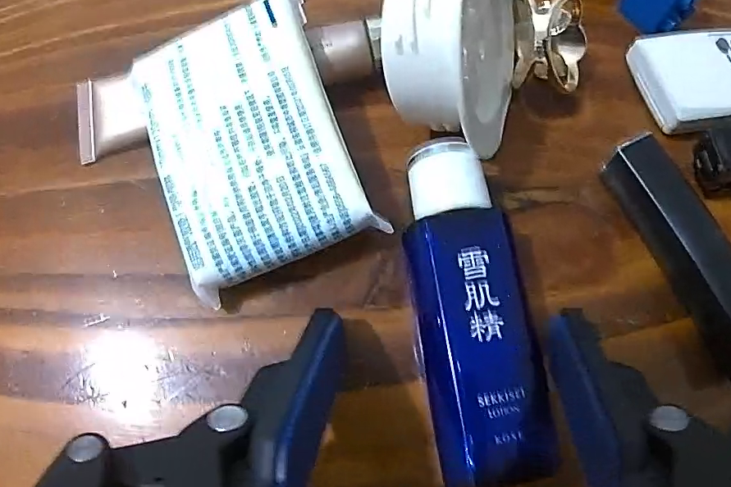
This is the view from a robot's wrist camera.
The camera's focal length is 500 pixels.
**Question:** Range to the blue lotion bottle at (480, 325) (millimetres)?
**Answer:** Depth: 111 millimetres.

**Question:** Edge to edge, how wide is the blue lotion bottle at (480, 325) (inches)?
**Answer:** Maybe 1.0 inches.

